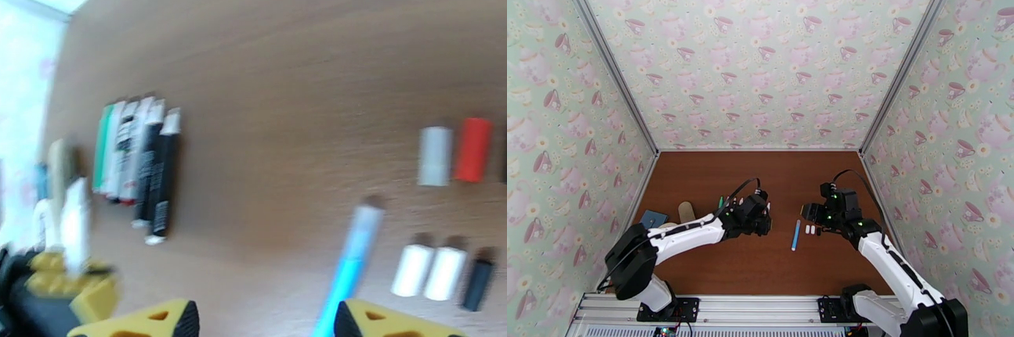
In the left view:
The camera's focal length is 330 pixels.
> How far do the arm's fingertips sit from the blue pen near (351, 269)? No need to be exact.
Roughly 128 mm.
